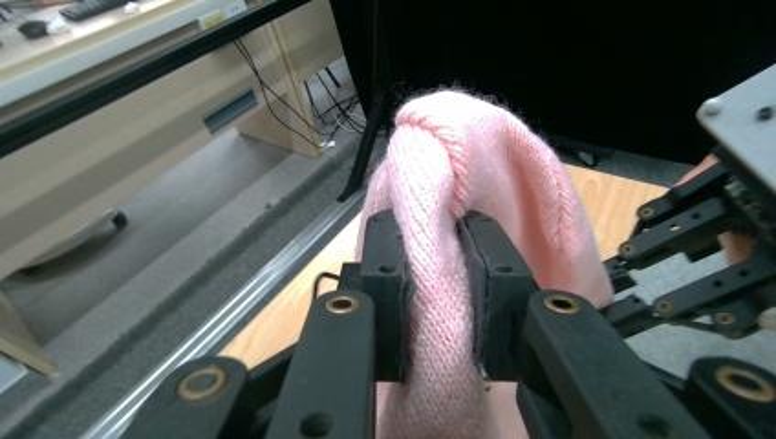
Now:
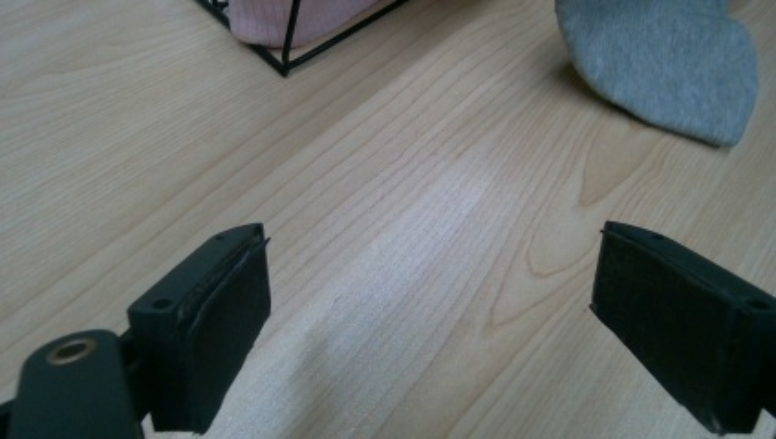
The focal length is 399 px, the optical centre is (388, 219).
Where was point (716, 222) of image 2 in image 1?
out of view
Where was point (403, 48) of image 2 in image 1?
out of view
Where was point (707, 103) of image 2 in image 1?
out of view
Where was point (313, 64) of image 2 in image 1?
out of view
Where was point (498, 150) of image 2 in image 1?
out of view
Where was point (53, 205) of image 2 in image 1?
out of view
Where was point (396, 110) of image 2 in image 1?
out of view
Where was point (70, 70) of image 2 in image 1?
out of view
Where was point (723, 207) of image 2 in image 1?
out of view
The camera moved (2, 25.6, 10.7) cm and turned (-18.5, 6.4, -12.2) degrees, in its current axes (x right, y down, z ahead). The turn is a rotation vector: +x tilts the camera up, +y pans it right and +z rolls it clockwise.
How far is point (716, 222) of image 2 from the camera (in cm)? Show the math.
Same point in image 1: out of view, so can't triangulate
Depth by eye: about 17.1 cm
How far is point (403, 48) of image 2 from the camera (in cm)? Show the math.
Same point in image 1: out of view, so can't triangulate
Depth by eye: about 21.4 cm
